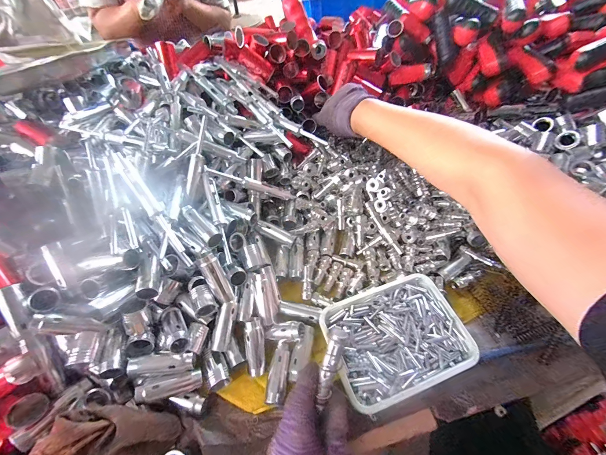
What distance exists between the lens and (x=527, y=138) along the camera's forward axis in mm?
467

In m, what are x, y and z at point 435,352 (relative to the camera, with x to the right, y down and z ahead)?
(0.165, 0.155, 0.320)

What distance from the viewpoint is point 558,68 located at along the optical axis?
49.4 cm

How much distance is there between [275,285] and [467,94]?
60.4 cm

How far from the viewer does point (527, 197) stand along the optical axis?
8.48 inches

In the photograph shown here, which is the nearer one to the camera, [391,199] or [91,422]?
[91,422]

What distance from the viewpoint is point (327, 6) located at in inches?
27.63

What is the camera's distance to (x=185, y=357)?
0.307 meters

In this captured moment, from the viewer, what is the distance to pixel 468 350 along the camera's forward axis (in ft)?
1.068

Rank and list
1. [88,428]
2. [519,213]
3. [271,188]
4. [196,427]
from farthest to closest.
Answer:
[271,188], [196,427], [88,428], [519,213]

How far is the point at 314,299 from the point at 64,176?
0.399 metres

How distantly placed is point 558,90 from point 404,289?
527 millimetres

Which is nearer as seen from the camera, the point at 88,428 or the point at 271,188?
the point at 88,428

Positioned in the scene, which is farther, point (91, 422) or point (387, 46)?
point (387, 46)

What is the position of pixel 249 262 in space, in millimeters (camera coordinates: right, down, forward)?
(-77, 51, 371)

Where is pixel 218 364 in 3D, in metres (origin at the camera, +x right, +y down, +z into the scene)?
(-0.108, 0.176, 0.330)

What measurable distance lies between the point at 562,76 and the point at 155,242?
770 millimetres

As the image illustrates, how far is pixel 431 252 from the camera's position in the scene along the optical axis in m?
0.425

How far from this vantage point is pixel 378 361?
1.042 ft

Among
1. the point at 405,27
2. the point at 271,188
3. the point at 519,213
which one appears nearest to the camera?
the point at 519,213

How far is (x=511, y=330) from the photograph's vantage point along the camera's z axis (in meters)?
0.363

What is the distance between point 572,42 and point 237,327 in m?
0.785

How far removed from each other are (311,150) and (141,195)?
0.962 feet
